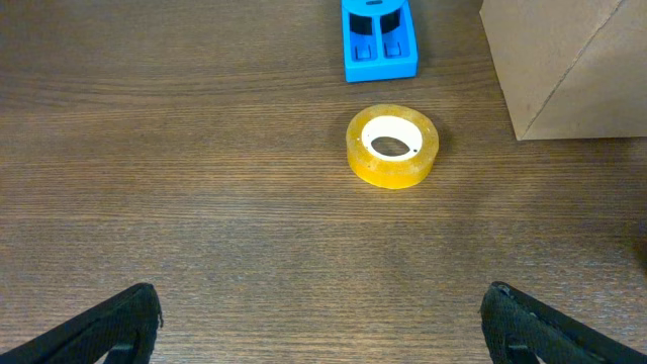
Operator: Looking at the picture, what's the actual width of the yellow tape roll?
Robot: 55 millimeters
Operator: From where this photo was taken, how far away is the yellow tape roll?
Robot: 195 millimeters
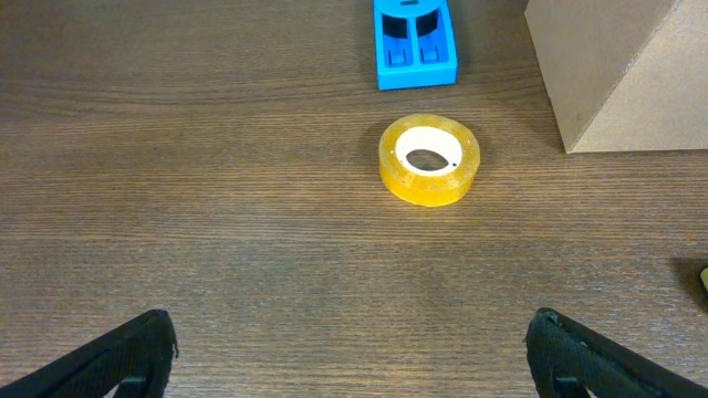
Operator: From where this photo was taken, how far away is the yellow tape roll @ (431, 133)?
Robot: 211 millimeters
